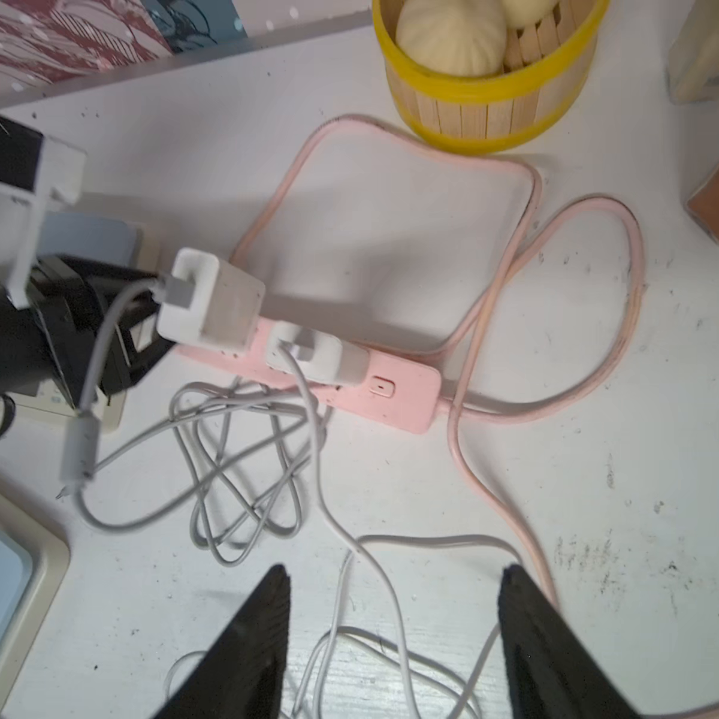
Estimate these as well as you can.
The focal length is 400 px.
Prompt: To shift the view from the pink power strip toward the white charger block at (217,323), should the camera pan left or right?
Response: left

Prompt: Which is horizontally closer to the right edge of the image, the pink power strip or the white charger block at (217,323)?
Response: the pink power strip

